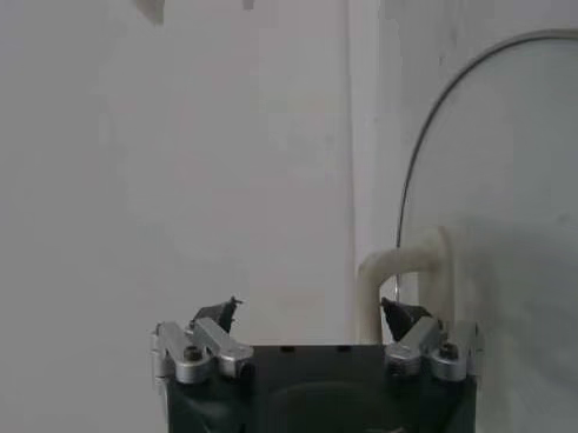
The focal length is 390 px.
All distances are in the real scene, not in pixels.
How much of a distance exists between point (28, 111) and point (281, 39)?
0.307 m

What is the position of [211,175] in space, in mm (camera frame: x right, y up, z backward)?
(-95, 49, -475)

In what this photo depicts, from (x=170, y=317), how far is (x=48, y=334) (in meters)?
0.144

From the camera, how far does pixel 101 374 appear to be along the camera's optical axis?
0.476 meters

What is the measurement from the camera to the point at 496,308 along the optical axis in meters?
0.232

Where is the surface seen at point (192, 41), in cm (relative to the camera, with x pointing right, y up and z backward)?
(-11.5, 20.8, -46.4)

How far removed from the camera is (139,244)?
1.531 feet

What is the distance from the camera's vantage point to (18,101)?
43.3 centimetres

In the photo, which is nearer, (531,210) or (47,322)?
(531,210)

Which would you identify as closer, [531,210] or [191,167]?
[531,210]

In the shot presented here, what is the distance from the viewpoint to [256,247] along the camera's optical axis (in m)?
0.499

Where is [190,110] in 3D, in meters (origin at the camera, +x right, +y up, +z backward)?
(-0.118, 0.127, -0.464)

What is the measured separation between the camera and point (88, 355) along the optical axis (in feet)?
1.546

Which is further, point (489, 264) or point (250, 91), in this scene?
point (250, 91)

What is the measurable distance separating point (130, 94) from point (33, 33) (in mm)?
118

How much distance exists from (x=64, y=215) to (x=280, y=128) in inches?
10.98

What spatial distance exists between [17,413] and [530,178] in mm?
590

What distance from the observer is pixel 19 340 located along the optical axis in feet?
1.504

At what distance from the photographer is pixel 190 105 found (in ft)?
1.523

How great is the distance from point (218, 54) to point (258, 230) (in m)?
0.219

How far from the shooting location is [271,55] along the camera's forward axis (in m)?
0.486
